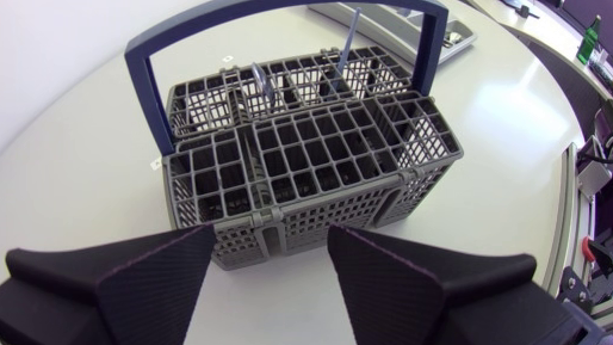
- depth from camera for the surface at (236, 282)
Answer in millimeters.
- 243 millimeters
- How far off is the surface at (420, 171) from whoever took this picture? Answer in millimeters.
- 185 millimeters
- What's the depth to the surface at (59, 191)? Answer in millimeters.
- 277 millimeters
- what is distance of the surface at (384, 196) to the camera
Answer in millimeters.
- 201 millimeters
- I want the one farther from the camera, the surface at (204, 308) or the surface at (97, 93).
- the surface at (97, 93)
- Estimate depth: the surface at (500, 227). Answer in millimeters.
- 280 millimeters
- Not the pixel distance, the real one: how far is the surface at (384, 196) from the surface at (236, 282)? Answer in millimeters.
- 160 millimeters
